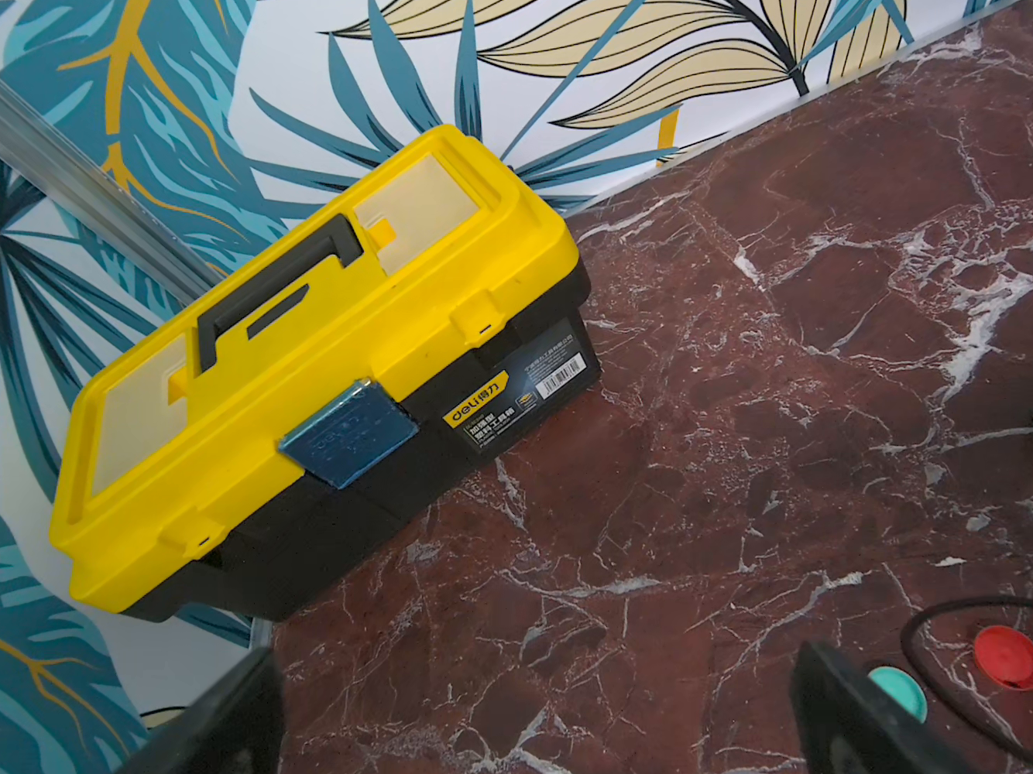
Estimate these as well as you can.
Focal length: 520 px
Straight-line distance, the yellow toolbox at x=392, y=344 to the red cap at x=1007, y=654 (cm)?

35.6 centimetres

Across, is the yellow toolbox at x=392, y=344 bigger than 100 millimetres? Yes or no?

Yes

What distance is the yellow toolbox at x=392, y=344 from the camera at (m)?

0.309 metres

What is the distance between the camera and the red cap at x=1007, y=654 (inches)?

10.2 inches

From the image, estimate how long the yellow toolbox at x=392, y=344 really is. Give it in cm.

35.3 centimetres

